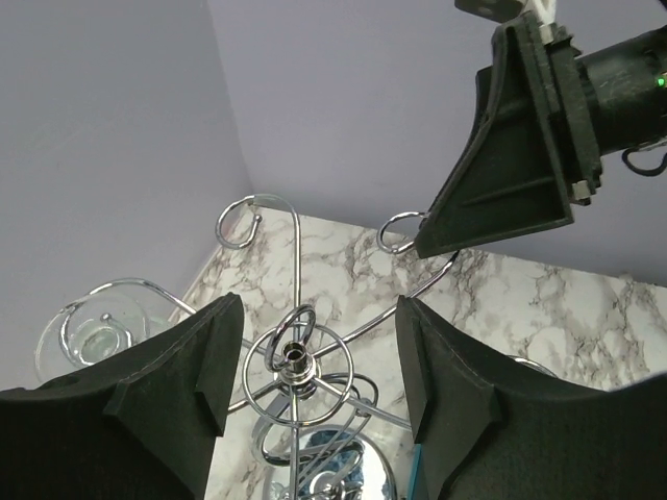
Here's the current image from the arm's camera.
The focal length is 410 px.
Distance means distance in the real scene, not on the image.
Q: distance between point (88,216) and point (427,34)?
0.457 metres
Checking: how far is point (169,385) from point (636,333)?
0.671 metres
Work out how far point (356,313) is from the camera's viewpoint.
0.610 metres
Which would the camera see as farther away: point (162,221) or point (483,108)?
point (162,221)
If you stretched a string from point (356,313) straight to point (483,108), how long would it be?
0.391 metres
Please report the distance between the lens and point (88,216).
0.450 metres
